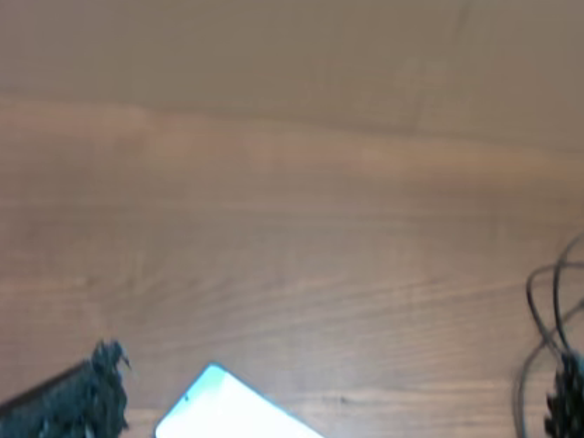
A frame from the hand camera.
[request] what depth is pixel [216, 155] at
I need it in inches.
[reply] ~22.6 in
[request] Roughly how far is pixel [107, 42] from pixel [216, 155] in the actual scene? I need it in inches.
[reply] ~6.7 in
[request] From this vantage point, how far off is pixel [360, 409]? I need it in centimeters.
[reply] ~41.1 cm
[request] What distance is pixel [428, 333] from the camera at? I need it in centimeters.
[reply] ~47.0 cm
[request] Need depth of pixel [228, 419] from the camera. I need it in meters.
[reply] ~0.383 m
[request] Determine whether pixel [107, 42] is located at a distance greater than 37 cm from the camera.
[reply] Yes
